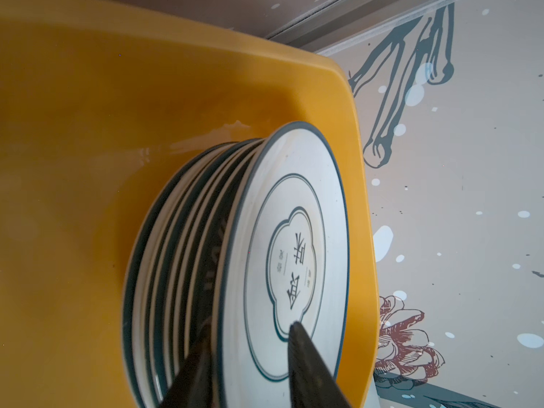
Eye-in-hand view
**how far sideways is the yellow bin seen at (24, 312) from the tool tip
Measure in cm.**
9.0 cm left, approximately.

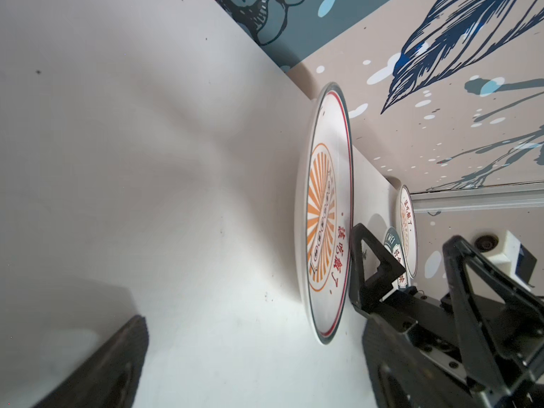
**how far sideways is the white sunburst plate seen at (324, 190) from the tool tip
Measure in cm.**
6.7 cm right, approximately.

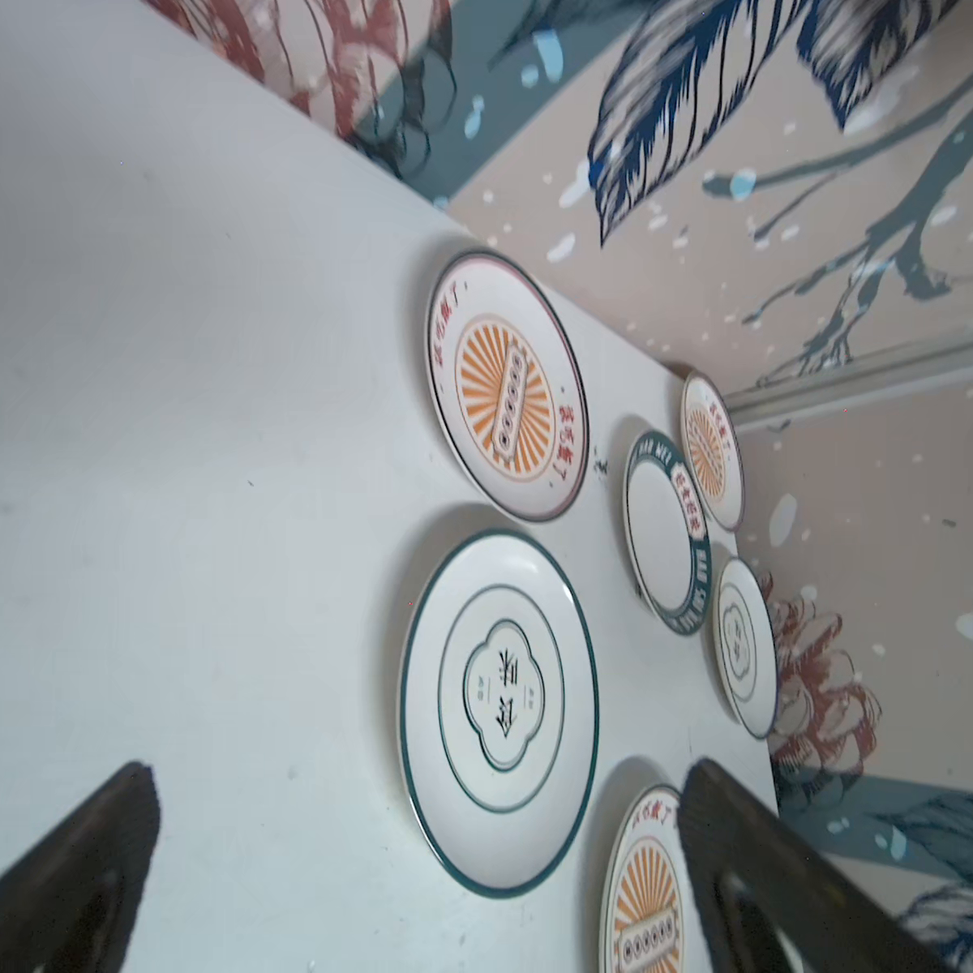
**how far sideways is the lettered plate seen at (497, 691) from the tool tip
Measure in cm.**
5.1 cm right, approximately.

